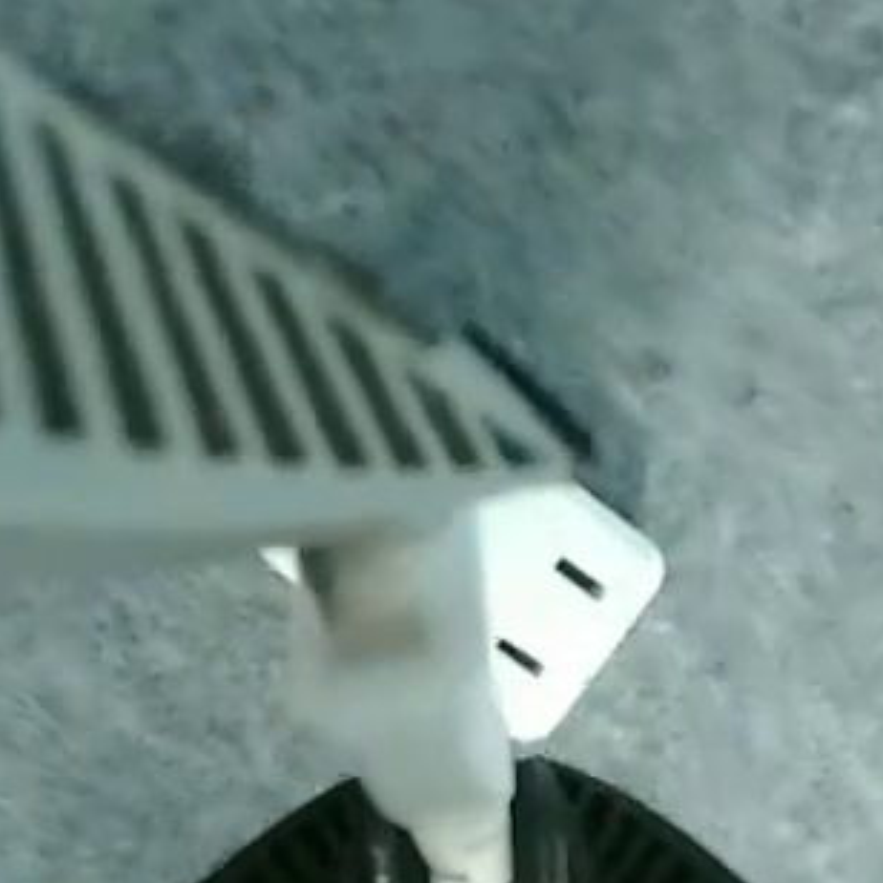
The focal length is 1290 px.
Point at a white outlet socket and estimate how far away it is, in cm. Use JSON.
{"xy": [551, 612], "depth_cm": 17.0}
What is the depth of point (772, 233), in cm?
17.0
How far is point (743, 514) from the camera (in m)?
0.178
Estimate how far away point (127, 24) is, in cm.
16.0
